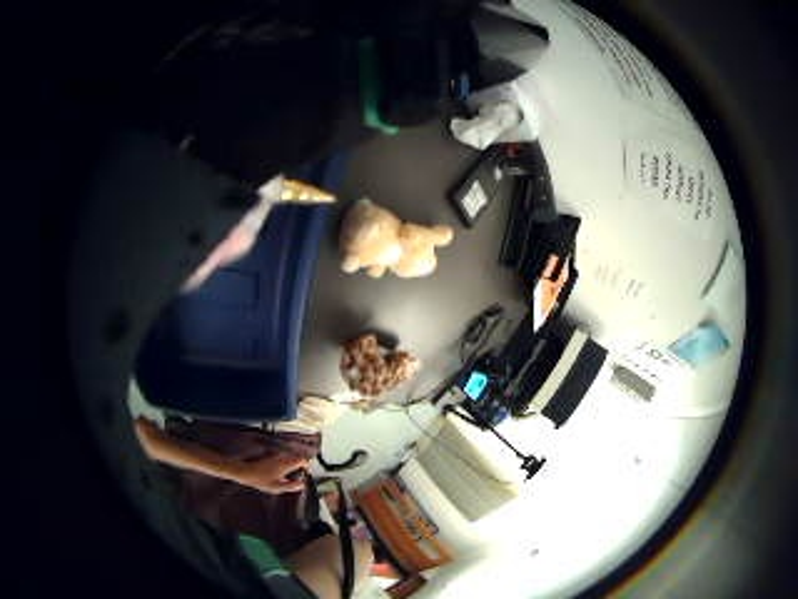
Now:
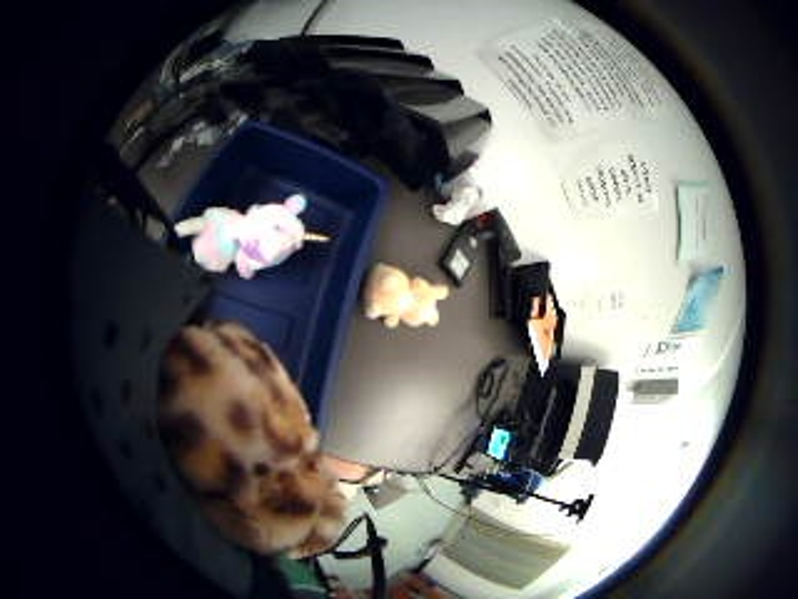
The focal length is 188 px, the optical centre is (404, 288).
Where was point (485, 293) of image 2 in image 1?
[498, 236]
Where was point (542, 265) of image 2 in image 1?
[571, 220]
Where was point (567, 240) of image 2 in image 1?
[607, 206]
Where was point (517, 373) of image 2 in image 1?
[511, 322]
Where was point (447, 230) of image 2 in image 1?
[467, 154]
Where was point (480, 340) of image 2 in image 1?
[480, 286]
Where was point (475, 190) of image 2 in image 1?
[513, 110]
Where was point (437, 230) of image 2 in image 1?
[454, 152]
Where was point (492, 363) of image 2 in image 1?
[487, 311]
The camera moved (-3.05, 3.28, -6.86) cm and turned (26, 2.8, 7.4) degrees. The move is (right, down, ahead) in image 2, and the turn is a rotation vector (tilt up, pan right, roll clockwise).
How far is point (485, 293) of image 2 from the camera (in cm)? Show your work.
In image 1: (498, 236)
Lens distortion: too large to triangulate
Depth ≈ 52.7 cm
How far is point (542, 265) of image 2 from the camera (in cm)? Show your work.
In image 1: (571, 220)
Lens distortion: too large to triangulate
Depth ≈ 56.4 cm
